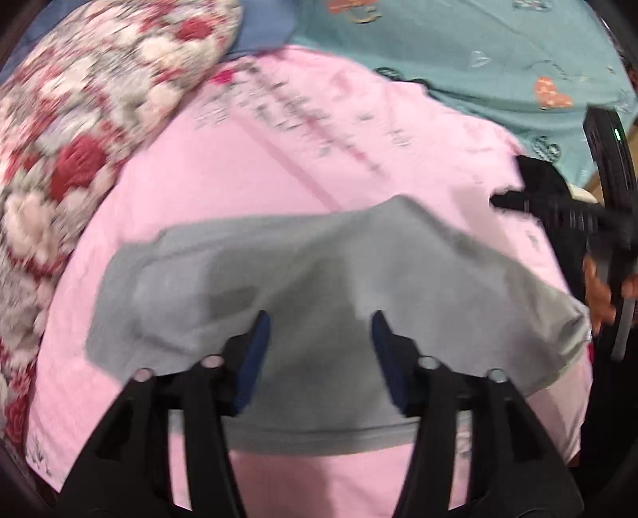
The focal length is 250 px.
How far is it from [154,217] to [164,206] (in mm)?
16

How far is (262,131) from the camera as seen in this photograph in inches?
11.12

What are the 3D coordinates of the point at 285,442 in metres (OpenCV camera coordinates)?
(-0.025, 0.136, 0.137)

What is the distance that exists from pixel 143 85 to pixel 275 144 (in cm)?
19.2

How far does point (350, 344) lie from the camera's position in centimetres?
18.5

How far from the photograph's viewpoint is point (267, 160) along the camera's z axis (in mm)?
265

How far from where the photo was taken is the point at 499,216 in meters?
0.345

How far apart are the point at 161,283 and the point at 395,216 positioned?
23.8 cm

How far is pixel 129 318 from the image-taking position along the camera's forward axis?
0.149 metres

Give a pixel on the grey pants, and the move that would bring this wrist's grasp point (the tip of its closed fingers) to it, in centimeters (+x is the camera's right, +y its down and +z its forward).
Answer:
(302, 279), offset (-1.3, -1.3, 7.2)

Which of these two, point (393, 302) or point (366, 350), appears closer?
point (366, 350)

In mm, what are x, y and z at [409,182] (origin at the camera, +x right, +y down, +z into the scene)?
(122, -96, 308)

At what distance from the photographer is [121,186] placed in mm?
195

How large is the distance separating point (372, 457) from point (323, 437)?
46 mm

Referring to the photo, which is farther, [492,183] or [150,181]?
[492,183]

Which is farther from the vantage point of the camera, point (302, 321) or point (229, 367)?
point (302, 321)

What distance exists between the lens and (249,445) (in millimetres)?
129

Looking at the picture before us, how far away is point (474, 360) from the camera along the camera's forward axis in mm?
201
